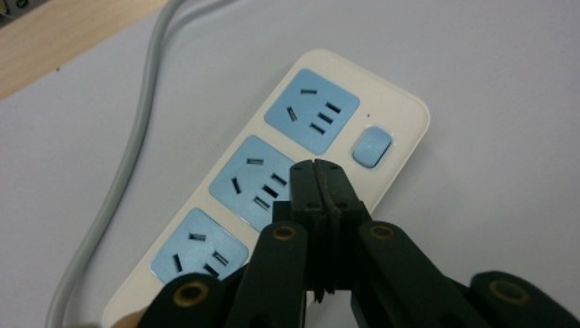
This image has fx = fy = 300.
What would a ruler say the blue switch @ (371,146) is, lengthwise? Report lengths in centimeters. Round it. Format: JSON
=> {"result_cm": 2}
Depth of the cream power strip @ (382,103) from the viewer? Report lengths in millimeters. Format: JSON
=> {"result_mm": 136}
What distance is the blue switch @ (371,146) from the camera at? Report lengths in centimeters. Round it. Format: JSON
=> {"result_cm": 13}
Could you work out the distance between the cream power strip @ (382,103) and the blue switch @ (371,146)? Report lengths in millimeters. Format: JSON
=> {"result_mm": 22}
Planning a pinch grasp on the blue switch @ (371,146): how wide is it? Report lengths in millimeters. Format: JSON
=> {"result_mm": 12}
